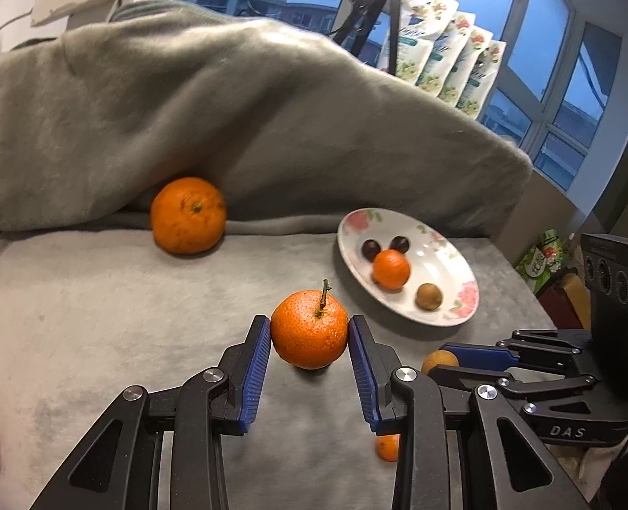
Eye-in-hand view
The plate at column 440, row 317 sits 24.0 cm from the camera.
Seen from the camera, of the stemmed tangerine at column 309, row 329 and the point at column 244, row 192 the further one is the point at column 244, row 192.
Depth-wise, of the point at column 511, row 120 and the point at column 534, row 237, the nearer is the point at column 534, row 237.
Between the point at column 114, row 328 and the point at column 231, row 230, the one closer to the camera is the point at column 114, row 328.
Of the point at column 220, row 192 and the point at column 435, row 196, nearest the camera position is the point at column 220, row 192.
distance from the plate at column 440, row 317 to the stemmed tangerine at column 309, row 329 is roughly 18.2 cm
